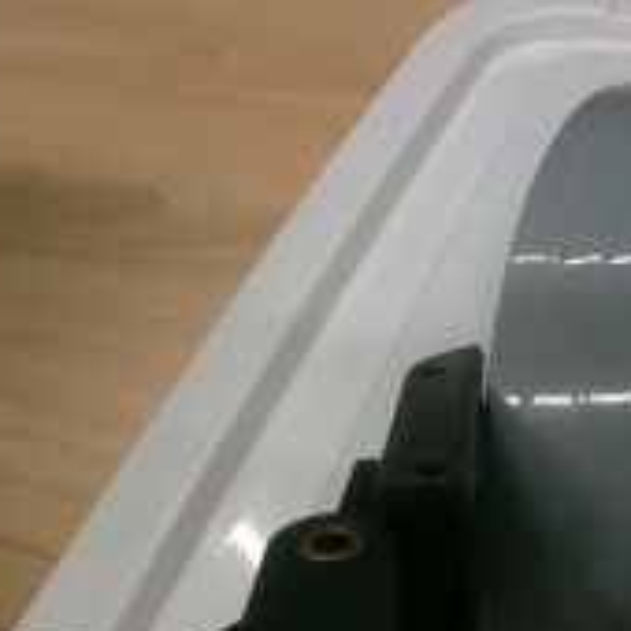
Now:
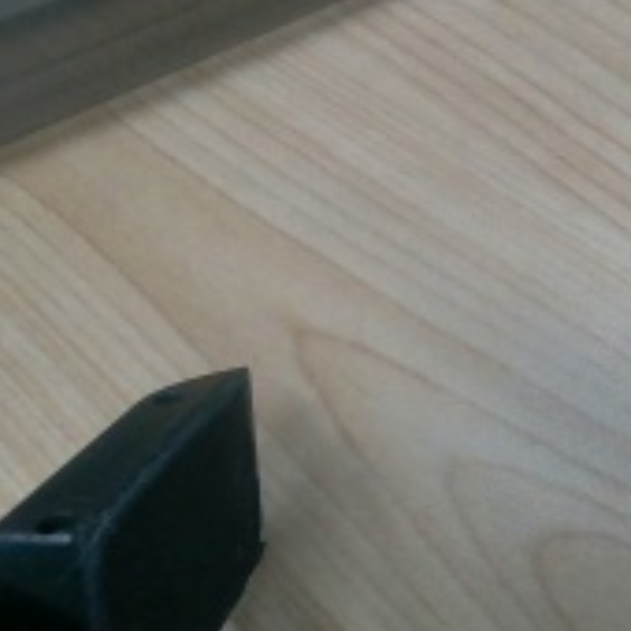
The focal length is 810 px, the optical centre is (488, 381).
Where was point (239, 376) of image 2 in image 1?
on the gripper
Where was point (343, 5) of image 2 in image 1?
out of view
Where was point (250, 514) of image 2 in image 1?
on the gripper
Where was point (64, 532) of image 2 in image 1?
on the gripper
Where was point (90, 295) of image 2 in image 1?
out of view
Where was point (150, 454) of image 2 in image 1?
on the gripper
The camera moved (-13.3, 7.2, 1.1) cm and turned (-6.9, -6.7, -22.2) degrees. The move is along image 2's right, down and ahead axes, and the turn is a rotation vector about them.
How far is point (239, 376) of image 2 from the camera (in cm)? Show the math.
Same point in image 1: it moves with the camera, so can't triangulate
Depth: about 8.6 cm
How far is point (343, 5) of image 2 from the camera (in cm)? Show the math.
Same point in image 1: out of view, so can't triangulate
Depth: about 15.2 cm
